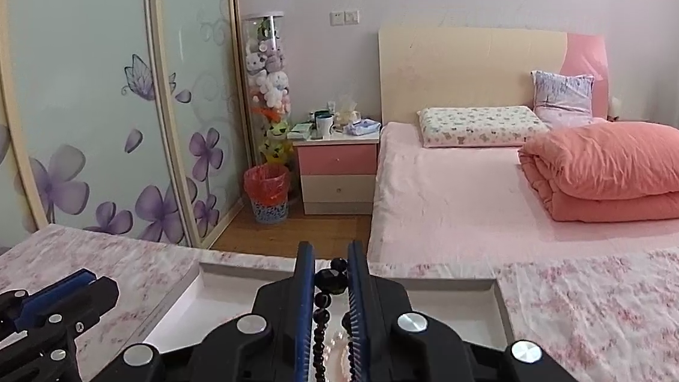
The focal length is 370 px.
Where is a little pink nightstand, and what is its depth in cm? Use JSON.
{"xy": [337, 168], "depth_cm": 205.2}
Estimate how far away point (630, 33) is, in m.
1.797
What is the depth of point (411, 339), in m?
0.069
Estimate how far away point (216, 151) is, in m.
2.033
